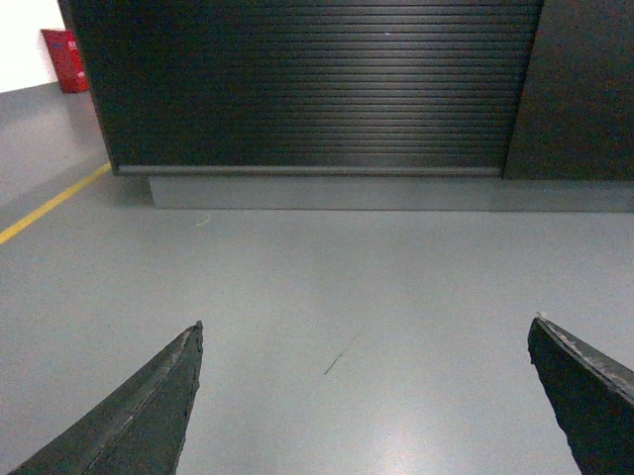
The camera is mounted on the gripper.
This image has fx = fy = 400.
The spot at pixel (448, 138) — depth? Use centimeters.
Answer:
129.2
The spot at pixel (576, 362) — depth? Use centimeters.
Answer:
8.1
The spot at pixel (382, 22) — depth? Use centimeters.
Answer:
114.1
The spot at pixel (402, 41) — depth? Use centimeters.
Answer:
116.2
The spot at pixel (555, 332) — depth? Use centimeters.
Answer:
9.0
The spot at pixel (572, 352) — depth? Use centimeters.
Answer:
8.3
